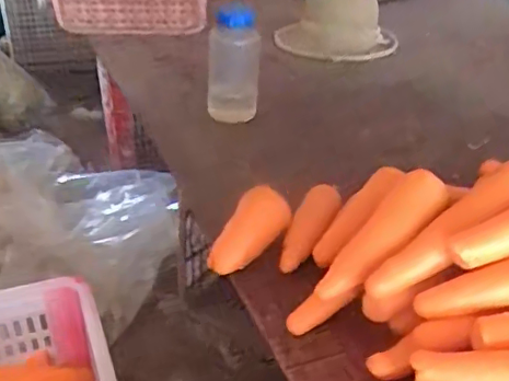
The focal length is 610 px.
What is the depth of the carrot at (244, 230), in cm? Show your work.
Opposite edges: (276, 191), (220, 275)
Physical size ≈ 11.3 cm
Size in the image = √((276 - 220)² + (275 - 191)²) = 101 px
Distance = focal length · physical size / size in the image = 610 · 11.3 / 101 = 68.2 cm
